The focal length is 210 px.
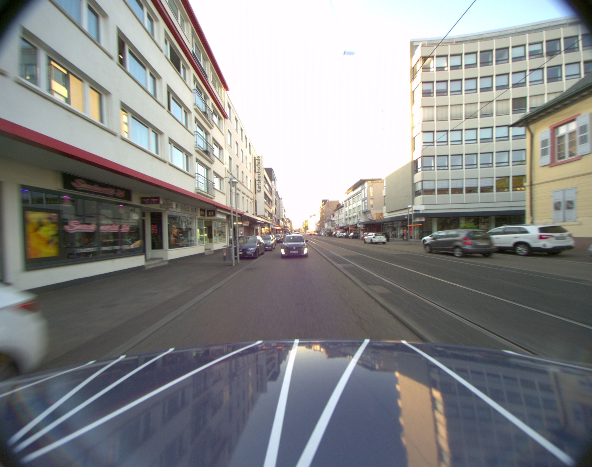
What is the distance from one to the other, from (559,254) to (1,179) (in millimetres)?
21913

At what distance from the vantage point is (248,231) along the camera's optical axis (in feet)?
92.5

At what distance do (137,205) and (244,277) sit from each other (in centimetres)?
555

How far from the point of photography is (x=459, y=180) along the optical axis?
88.7 feet

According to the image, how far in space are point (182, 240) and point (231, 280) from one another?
317 inches

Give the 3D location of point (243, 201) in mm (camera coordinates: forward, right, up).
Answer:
(26424, -6873, 4324)

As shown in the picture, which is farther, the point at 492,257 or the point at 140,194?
the point at 492,257

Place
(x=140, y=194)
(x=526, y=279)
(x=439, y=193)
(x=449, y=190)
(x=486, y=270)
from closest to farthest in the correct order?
(x=526, y=279) < (x=486, y=270) < (x=140, y=194) < (x=449, y=190) < (x=439, y=193)

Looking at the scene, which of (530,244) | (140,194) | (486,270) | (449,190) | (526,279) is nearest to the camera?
(526,279)

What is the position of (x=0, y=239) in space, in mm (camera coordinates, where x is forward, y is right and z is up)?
(4734, -6761, -89)

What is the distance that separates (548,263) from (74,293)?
18.7m

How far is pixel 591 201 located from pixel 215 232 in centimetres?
2568

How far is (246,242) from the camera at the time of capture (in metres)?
15.6

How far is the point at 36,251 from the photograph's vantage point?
5.40m

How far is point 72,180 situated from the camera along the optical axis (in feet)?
20.1

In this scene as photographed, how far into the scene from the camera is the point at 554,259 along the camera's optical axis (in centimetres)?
1055

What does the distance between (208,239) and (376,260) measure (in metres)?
12.8

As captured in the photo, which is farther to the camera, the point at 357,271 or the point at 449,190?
the point at 449,190

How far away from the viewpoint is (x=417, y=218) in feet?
86.2

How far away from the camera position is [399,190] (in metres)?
32.6

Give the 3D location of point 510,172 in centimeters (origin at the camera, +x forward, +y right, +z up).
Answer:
(2609, 2675, 801)

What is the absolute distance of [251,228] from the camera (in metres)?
29.9
